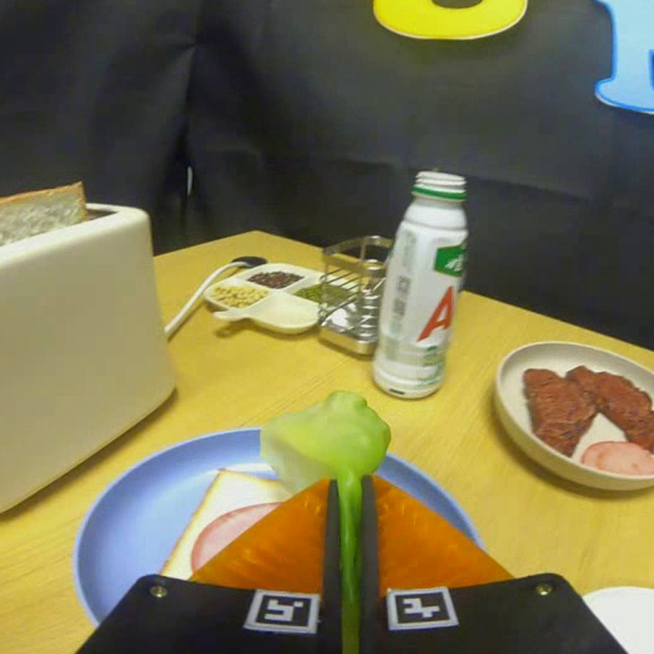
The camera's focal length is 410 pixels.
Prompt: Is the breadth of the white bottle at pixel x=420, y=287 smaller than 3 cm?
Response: no

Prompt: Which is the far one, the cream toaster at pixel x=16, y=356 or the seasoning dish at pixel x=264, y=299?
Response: the seasoning dish

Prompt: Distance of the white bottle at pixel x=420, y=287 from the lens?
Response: 29.9 cm

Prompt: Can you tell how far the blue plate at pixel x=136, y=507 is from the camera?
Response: 17.5 cm

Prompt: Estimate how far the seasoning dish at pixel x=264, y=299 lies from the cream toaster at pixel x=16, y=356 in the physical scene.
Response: 31.7 cm

